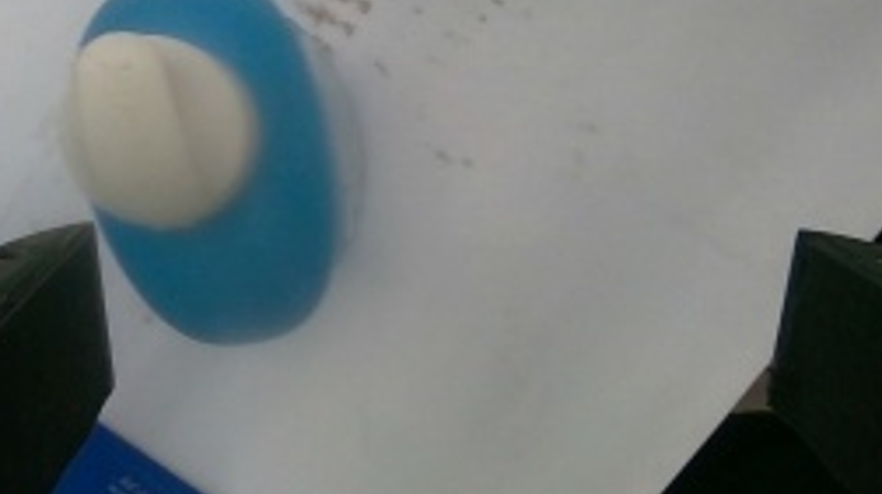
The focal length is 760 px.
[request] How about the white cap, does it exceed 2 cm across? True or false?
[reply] true
